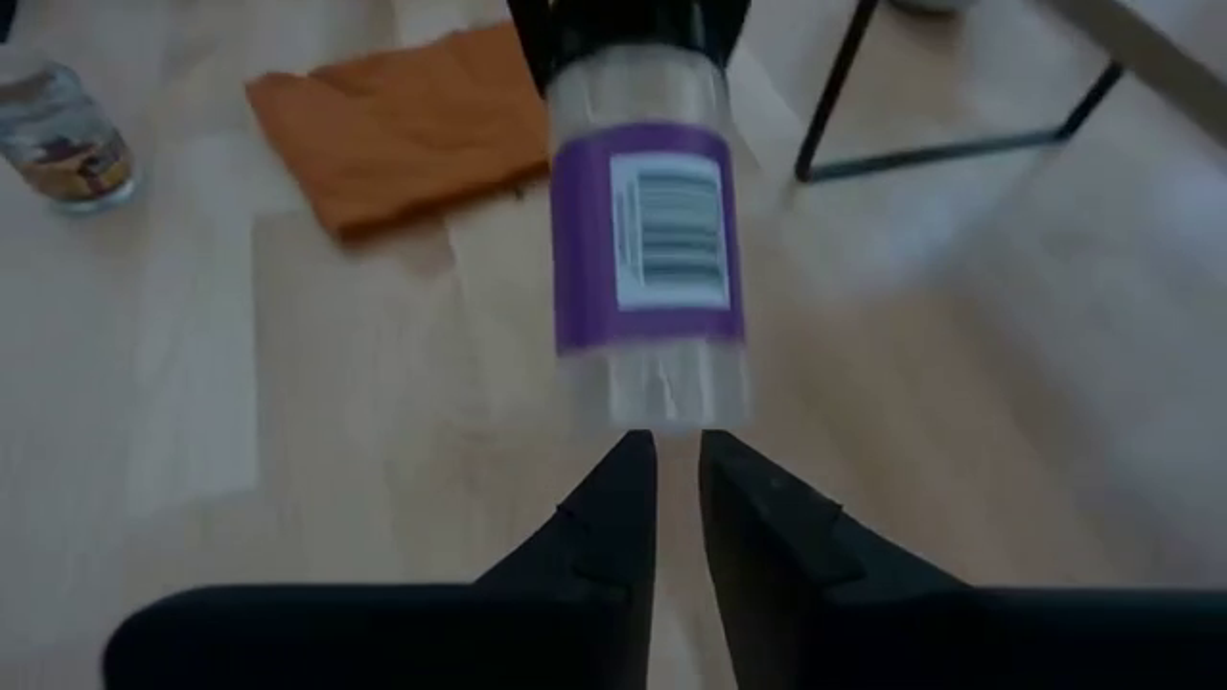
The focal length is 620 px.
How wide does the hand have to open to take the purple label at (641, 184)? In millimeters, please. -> 43
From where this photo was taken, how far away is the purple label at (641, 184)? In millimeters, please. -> 140
